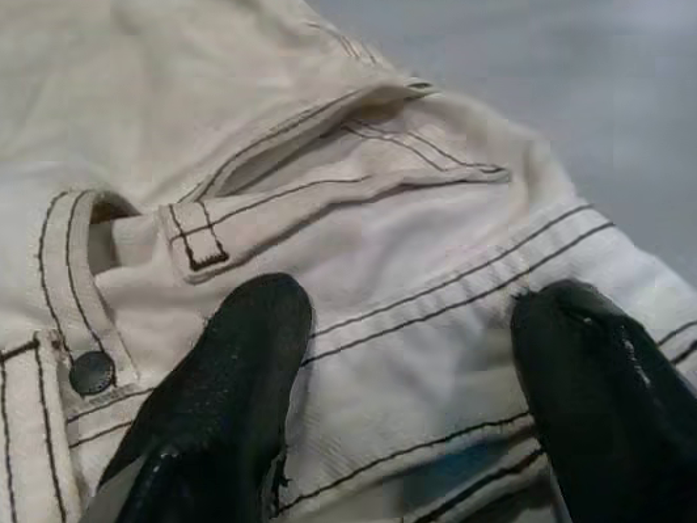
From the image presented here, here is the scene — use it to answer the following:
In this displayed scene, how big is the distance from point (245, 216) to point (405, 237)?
3.6 centimetres

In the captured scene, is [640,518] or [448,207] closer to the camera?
[640,518]

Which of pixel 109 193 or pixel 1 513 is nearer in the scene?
pixel 1 513

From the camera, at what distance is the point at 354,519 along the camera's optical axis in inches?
3.48

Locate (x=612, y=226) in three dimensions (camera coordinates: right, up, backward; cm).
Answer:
(5.8, 0.8, -11.5)

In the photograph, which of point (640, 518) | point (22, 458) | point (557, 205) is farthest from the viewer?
point (557, 205)

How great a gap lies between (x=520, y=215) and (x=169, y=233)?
0.079 m

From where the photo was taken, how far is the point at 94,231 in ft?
0.399

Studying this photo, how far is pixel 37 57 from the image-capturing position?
25.7 centimetres

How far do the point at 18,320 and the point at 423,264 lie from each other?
82 mm

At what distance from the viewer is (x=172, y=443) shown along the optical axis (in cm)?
6.1

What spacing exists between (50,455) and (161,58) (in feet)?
0.605

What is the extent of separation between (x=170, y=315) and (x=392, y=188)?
0.057 meters

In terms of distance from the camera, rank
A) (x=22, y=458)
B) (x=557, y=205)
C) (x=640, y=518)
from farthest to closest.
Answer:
(x=557, y=205) → (x=22, y=458) → (x=640, y=518)

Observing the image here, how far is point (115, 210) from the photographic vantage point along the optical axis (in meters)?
0.133

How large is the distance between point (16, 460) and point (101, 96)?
164 millimetres

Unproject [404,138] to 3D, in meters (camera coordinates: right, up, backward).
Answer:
(0.016, 0.035, -0.152)

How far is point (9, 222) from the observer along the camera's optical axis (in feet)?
0.394

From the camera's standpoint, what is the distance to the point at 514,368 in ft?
0.326

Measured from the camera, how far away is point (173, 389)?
69 millimetres

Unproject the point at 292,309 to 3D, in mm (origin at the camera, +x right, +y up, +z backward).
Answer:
(-10, -9, -98)

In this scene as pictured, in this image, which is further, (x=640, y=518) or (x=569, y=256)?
(x=569, y=256)

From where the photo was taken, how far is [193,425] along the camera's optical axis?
0.063 meters
